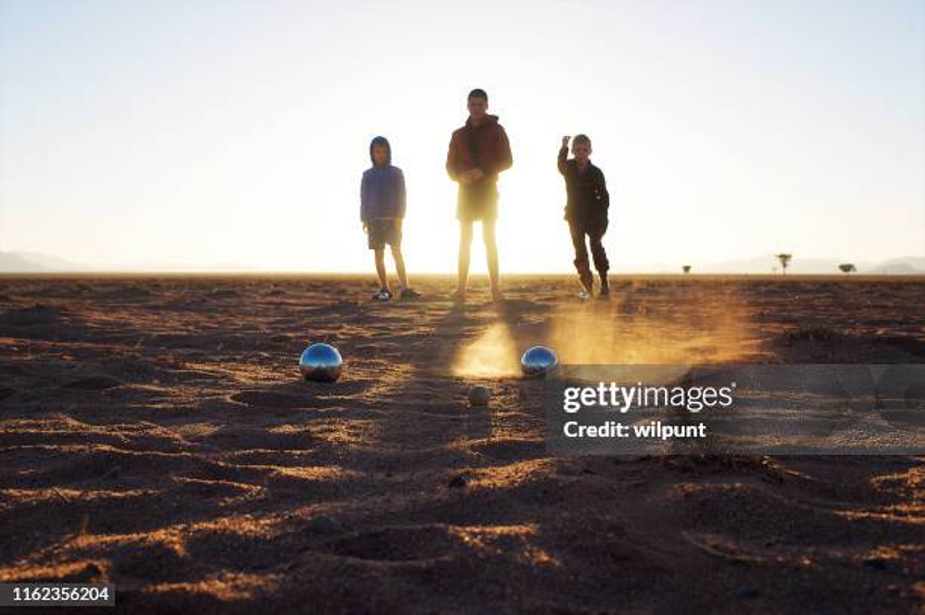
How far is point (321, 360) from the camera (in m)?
4.711
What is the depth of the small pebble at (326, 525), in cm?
228.1
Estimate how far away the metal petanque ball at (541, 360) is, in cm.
497.7
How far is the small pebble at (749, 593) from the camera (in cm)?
186.1
